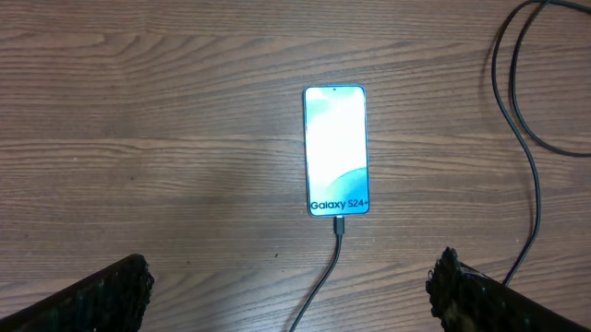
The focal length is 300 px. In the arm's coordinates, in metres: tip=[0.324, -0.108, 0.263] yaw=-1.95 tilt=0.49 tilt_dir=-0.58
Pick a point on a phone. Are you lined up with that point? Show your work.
Phone: pixel (335, 120)
Spot straight below the gripper: (270, 200)
Gap right in the image ≈ 0.076 m
Gap up in the image ≈ 0.097 m
Image right, in the arm's axes = (cos(yaw), sin(yaw)) = (cos(-1.95), sin(-1.95)) = (-0.370, -0.929)
Image up, in the arm's axes = (-sin(yaw), cos(yaw)) = (0.929, -0.370)
Move = gap right · image right + gap up · image up = 0.076 · (-0.370, -0.929) + 0.097 · (0.929, -0.370) = (0.062, -0.106) m
Goal = tip + move = (0.324, -0.108) + (0.062, -0.106) = (0.386, -0.214) m
Distance to move = √(0.062² + (-0.106)²) = 0.123 m
Lined up (within 0.02 m)? 0.123 ≥ 0.02, so no
